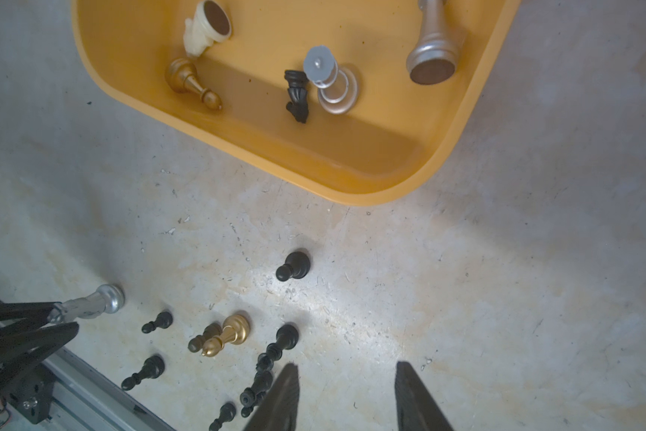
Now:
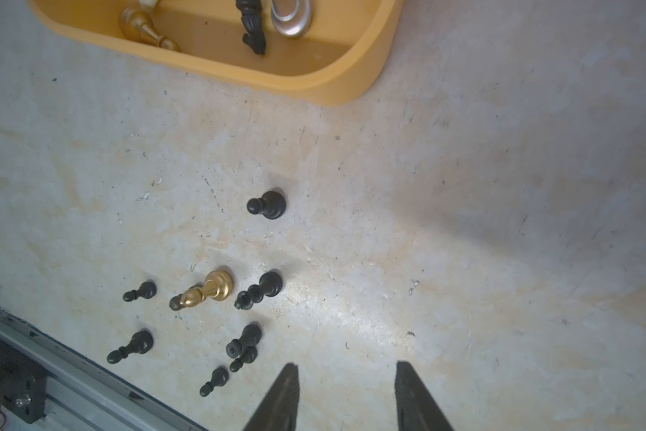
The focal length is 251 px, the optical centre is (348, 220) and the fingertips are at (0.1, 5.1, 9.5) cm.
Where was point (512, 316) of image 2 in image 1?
[516, 407]
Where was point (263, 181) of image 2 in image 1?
[290, 240]
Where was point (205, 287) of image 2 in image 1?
[224, 333]
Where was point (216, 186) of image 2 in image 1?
[242, 235]
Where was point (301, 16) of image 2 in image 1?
[348, 99]
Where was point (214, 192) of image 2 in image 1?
[240, 241]
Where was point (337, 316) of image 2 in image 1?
[349, 377]
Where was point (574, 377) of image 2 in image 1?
out of view
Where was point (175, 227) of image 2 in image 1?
[197, 266]
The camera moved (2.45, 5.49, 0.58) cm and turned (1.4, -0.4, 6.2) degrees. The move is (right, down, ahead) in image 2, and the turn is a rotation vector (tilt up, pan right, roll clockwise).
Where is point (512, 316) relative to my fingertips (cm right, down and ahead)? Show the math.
Same point in image 1: (516, 407)
Lens distortion: small, but non-square pixels can throw off triangulation
Depth ≈ 17.1 cm
Right of the camera ≈ 11.2 cm
Down from the camera ≈ 6.1 cm
From the fingertips = (right, down, depth) − fingertips = (11.2, 6.1, 17.1) − (0.1, 5.1, 9.5) = (11.1, 1.0, 7.6) cm
Would closing now pinch that exact spot? no
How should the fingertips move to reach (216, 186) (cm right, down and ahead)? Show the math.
Same point in image 1: (242, 235)
Lens distortion: small
Corrected for the turn = (242, 235) rotated by (-1.4, 0.4, -6.2) degrees = (246, 252)
Parallax in y = 252 − 186 = 66 px
Pixels from centre = 252 − 220 = 32 px
Depth = (focal length × move down − pixels from centre × move ahead) / parallax = (251 × 5.49 − 32 × 0.58) / 66 = (1377.99 − 18.56) / 66 = 1359.43 / 66 = 20.6 cm
Right of the camera = (x − centre x) × depth / focal length = (216 − 348) × 20.6 / 251 = -10.8 cm
Down from the camera = (y − centre y) × depth / focal length = (186 − 220) × 20.6 / 251 = -2.8 cm
From the fingertips = (right, down, depth) − fingertips = (-10.8, -2.8, 20.6) − (0.1, 5.1, 9.5) = (-10.9, -7.9, 11.1) cm
Would closing now pinch that exact spot? no
